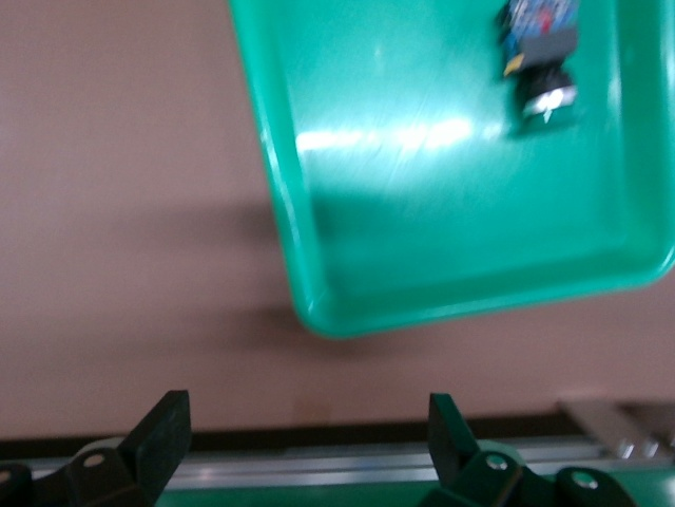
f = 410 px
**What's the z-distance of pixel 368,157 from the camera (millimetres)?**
276

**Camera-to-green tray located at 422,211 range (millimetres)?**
282

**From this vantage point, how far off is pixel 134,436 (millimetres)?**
117

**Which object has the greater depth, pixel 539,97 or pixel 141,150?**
pixel 141,150

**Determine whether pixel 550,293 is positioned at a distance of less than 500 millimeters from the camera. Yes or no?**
Yes

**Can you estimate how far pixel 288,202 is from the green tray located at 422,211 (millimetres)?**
92

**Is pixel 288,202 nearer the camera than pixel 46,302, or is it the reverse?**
pixel 288,202

